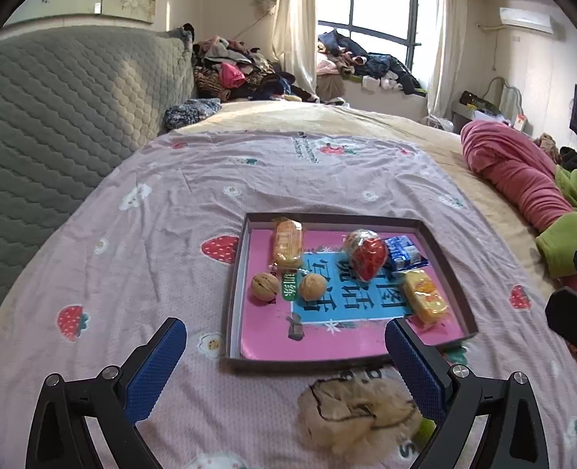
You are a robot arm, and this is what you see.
<question>Which is at less depth: the surface at (332,208) or the surface at (105,139)?</question>
<answer>The surface at (332,208)</answer>
<question>I need to know which of the surface at (340,187) and the surface at (113,263) is farther from the camera.</question>
<answer>The surface at (340,187)</answer>
<question>Give the depth of the surface at (299,51) relative to the camera.</question>
<answer>184.7 centimeters</answer>
<question>Give me the direct distance from the surface at (299,51) to the surface at (332,208).</question>
<answer>223.0 centimeters</answer>
<question>what is distance of the surface at (479,319) to the camera</question>
<answer>25.7 centimeters</answer>
<question>Give me the range from the camera to the surface at (316,324).</question>
<answer>26.6 centimeters</answer>
